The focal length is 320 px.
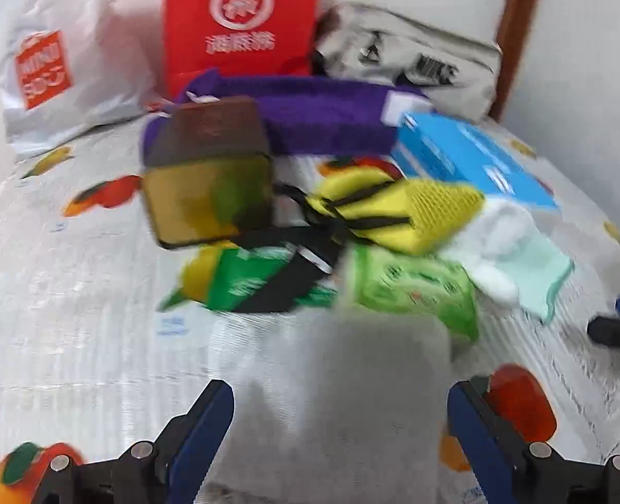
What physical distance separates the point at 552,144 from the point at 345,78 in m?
0.493

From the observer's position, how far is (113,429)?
0.112 metres

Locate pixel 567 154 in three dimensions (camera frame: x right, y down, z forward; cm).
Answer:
(55.1, -24.5, 50.9)

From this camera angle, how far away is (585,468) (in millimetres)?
42

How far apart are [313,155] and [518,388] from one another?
0.864 feet

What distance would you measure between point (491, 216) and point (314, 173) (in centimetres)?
16.1

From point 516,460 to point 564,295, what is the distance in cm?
21.4

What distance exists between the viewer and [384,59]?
0.435 meters

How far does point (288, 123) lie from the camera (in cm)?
27.9

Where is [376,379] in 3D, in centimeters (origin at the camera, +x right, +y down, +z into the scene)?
(2.8, 5.4, 12.4)

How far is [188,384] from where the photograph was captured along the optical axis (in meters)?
0.134

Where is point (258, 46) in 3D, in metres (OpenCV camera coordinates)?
(-0.085, -0.315, 0.408)

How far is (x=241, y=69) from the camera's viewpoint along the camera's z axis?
0.427m

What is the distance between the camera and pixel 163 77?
0.411 meters

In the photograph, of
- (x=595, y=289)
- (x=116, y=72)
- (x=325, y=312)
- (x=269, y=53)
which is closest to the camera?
(x=325, y=312)

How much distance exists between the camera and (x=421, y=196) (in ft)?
0.487

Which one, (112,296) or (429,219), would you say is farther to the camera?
(112,296)

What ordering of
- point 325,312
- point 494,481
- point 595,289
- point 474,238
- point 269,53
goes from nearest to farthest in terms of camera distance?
point 494,481 → point 325,312 → point 474,238 → point 595,289 → point 269,53

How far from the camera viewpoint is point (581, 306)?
18.9 cm

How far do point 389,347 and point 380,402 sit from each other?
0.079 feet

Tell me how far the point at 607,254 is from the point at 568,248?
0.088 m

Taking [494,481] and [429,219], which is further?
[429,219]

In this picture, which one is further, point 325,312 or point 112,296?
point 112,296
